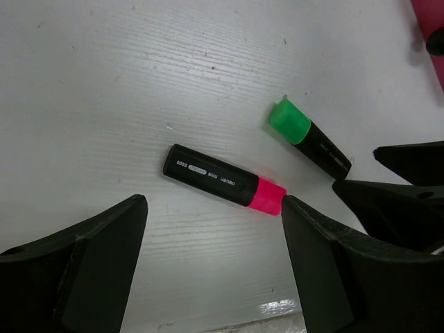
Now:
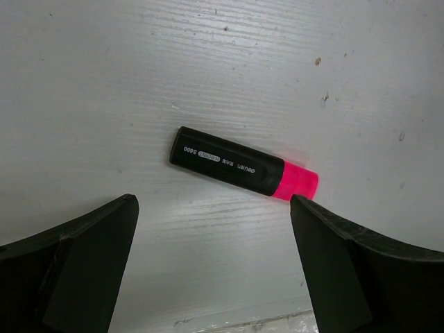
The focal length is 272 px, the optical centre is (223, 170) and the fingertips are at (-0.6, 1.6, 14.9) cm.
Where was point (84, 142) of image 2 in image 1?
[89, 153]
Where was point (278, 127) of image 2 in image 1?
[252, 149]
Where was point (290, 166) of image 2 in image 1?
[263, 181]
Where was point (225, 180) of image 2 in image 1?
[209, 191]
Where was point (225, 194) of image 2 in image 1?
[208, 204]
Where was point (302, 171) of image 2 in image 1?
[273, 186]
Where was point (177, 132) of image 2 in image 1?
[170, 148]
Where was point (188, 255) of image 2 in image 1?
[174, 260]
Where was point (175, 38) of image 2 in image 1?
[172, 72]
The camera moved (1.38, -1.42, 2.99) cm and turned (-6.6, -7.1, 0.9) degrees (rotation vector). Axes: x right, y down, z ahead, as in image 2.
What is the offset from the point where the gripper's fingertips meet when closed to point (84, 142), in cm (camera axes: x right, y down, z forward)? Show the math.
Match in image 1: (89, 153)
Lens distortion: small
With the camera's turn undone = (89, 153) rotated by (6.6, 7.1, -0.9) degrees = (127, 125)
Shift in x = 127 - 84 = 43 px
Pixels from centre = 127 - 223 = -96 px
Depth = (focal length * move right - pixels from centre * move ahead) / shift = (272 * 1.38 - (-96) * 2.99) / 43 = (375.36 - (-287.04)) / 43 = 662.4 / 43 = 15.4 cm
Right of the camera = (x - centre x) * depth / focal length = (84 - 223) * 15.4 / 272 = -7.9 cm
Down from the camera = (y - centre y) * depth / focal length = (142 - 170) * 15.4 / 272 = -1.6 cm
Offset = (right, down, depth) - fingertips = (-7.9, -1.6, 15.4) - (-0.6, 1.6, 14.9) = (-7.3, -3.2, 0.5) cm
Between the fingers? no
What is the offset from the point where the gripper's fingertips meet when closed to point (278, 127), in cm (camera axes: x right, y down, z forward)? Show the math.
Match in image 1: (252, 149)
Lens distortion: small
With the camera's turn undone = (252, 149) rotated by (6.6, 7.1, -0.9) degrees = (287, 115)
Shift in y = 115 - 127 = -12 px
Pixels from centre = 115 - 170 = -55 px
Depth = (focal length * move down - pixels from centre * move ahead) / shift = (272 * (-1.42) - (-55) * 2.99) / (-12) = (-386.24 - (-164.45)) / (-12) = -221.79 / (-12) = 18.5 cm
Right of the camera = (x - centre x) * depth / focal length = (278 - 223) * 18.5 / 272 = 3.7 cm
Down from the camera = (y - centre y) * depth / focal length = (127 - 170) * 18.5 / 272 = -2.9 cm
Offset = (right, down, depth) - fingertips = (3.7, -2.9, 18.5) - (-0.6, 1.6, 14.9) = (4.3, -4.5, 3.6) cm
Between the fingers? no
